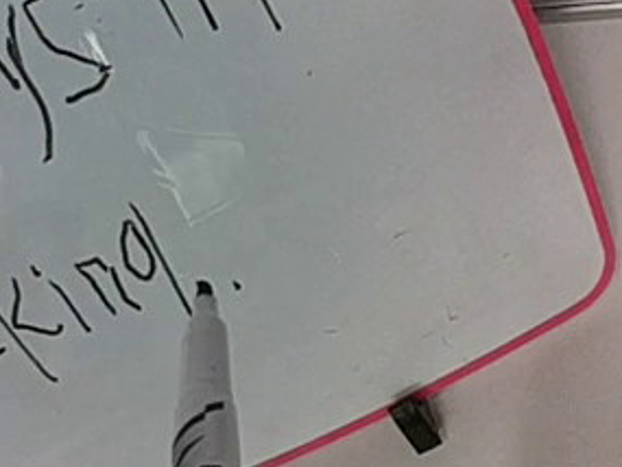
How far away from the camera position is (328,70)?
27.2 cm

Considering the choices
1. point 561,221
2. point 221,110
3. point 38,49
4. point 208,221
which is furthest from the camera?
point 561,221

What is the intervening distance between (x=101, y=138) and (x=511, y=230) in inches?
6.89

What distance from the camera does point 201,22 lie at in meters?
0.254

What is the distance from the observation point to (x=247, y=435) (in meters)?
0.352

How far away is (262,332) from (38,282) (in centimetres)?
9.9

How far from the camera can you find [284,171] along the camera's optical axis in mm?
290

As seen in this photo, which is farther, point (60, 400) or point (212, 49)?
point (60, 400)

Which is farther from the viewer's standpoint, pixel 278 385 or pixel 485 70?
pixel 278 385

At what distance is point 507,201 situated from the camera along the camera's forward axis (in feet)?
1.023

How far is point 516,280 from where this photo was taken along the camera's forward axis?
331 millimetres

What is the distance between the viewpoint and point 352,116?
284 mm

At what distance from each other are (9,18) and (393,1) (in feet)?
0.454

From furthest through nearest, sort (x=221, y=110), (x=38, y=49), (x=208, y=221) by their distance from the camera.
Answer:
(x=208, y=221) → (x=221, y=110) → (x=38, y=49)

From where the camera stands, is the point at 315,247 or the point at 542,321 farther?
the point at 542,321

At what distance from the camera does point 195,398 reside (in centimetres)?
11.6

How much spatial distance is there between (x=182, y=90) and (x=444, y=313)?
0.503 feet

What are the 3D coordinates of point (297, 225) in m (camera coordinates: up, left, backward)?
(0.003, 0.005, -0.303)

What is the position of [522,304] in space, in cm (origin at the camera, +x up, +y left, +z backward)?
(-3.3, -9.8, -33.8)

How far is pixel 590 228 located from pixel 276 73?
0.161 m

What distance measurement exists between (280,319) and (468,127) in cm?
11.3

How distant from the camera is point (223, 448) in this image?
0.107 metres

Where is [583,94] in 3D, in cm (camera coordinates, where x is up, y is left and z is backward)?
(8.3, -17.1, -44.3)
